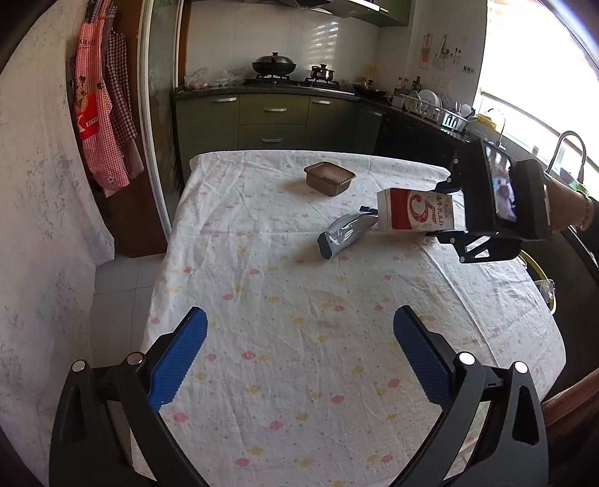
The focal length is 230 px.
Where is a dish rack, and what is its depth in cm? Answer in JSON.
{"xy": [437, 112], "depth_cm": 105.0}
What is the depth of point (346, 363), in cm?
16.6
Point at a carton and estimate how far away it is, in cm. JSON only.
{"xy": [416, 214], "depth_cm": 25.8}
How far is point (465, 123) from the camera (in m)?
1.071
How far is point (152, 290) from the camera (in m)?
0.925
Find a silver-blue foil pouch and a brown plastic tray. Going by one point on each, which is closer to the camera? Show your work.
Silver-blue foil pouch: at (346, 234), depth ≈ 25.2 cm
Brown plastic tray: at (330, 179), depth ≈ 35.0 cm
Depths: 25.2 < 35.0
Answer: silver-blue foil pouch
